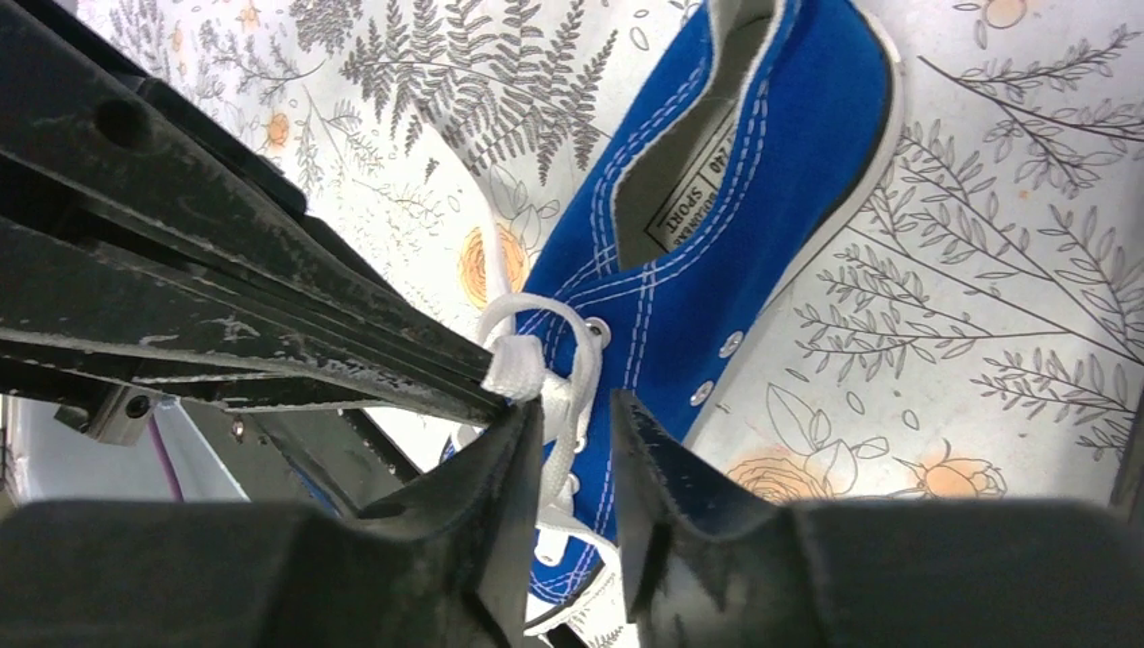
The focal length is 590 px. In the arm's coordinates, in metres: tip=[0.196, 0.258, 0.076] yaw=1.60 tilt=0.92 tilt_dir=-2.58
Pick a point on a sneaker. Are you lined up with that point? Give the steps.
Sneaker: at (749, 154)
Going straight down, the gripper lands at: (600, 392)
Offset right in the image ≈ 0.043 m
Offset up in the image ≈ 0.058 m
Image right, in the arm's axes = (cos(yaw), sin(yaw)) = (cos(1.60), sin(1.60)) = (-0.029, 1.000)
Image up, in the arm's axes = (-sin(yaw), cos(yaw)) = (-1.000, -0.029)
Move = offset right × image right + offset up × image up = 0.043 × (-0.029, 1.000) + 0.058 × (-1.000, -0.029) = (-0.059, 0.041) m
Target = tip + move = (0.196, 0.258) + (-0.059, 0.041) = (0.137, 0.299) m
Distance to move = √((-0.059)² + 0.041²) = 0.072 m
Lined up (within 0.02 m)? 0.072 ≥ 0.02, so no
